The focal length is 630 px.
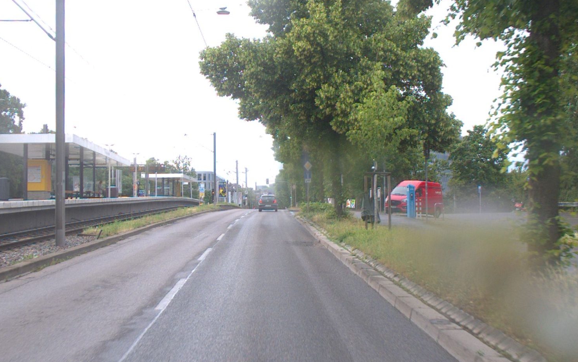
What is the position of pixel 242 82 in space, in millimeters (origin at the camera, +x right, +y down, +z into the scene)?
(-2077, -4172, 28122)

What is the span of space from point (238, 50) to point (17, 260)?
16.8 meters

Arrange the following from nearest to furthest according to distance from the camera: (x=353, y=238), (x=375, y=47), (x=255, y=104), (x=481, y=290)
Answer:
(x=481, y=290), (x=353, y=238), (x=375, y=47), (x=255, y=104)

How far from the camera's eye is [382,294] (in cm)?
985

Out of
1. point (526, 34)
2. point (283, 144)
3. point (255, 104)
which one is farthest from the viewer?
point (283, 144)

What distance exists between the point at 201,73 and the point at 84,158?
16.7 m

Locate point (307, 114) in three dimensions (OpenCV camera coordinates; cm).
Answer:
(82, -277, 2765)

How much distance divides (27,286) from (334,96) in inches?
694

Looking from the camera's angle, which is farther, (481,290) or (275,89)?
(275,89)

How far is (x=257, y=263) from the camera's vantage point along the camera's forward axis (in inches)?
531

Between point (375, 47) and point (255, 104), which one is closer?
point (375, 47)

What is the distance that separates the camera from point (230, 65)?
27.8m

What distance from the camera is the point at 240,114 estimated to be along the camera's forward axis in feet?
109

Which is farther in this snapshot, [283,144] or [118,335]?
[283,144]

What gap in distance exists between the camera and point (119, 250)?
1642cm

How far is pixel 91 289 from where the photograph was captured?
9.96m

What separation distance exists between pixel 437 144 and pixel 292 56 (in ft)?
24.9

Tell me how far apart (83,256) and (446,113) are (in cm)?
1869

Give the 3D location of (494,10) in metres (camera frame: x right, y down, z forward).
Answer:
(2.45, -1.94, 7.65)

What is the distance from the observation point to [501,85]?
26.7 ft

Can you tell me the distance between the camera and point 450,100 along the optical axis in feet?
92.8

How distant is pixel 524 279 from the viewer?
8.05 meters

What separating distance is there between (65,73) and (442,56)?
16.5 metres
